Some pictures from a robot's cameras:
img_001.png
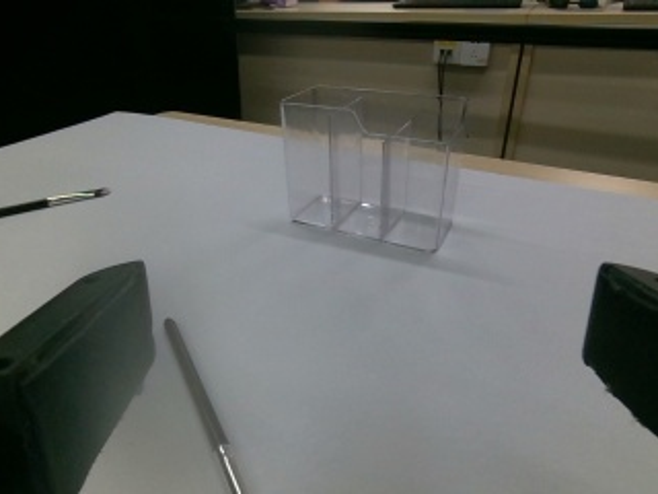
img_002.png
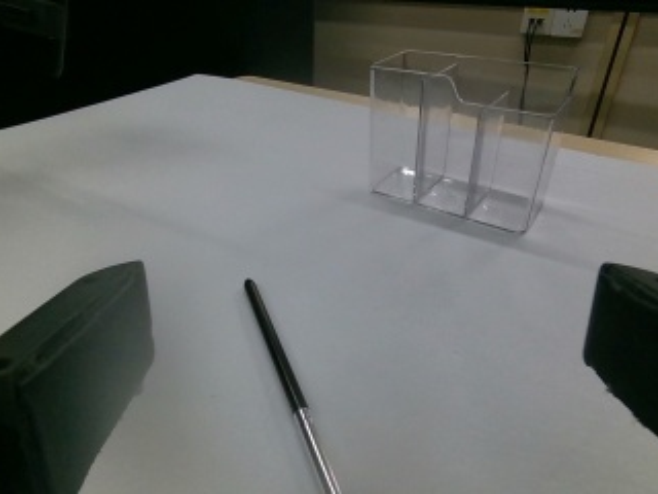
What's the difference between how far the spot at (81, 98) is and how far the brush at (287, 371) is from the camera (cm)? roughly 81.9 cm
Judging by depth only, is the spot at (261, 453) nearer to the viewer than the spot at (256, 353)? yes
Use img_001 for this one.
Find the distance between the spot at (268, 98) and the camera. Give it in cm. roughly 181.7 cm
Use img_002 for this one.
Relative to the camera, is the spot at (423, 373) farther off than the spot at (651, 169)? no
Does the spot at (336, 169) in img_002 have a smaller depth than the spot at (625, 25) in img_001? yes
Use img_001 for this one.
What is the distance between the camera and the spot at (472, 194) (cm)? roughly 41.1 cm
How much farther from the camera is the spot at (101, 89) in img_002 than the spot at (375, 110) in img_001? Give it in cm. 70.9 cm
